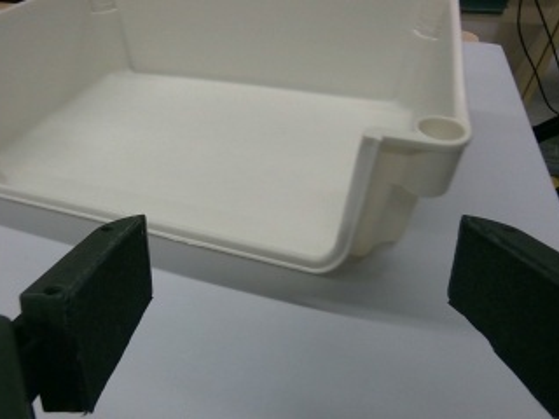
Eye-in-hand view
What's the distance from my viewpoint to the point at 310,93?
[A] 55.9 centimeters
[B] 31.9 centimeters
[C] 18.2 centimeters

B

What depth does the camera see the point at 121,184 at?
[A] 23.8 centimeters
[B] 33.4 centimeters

A

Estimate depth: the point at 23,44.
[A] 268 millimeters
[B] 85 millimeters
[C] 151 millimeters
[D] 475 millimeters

A

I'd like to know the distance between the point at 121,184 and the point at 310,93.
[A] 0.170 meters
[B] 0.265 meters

A

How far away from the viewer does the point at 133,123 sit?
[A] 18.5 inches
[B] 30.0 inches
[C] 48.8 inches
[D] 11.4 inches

D

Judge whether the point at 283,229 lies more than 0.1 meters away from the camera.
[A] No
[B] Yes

B

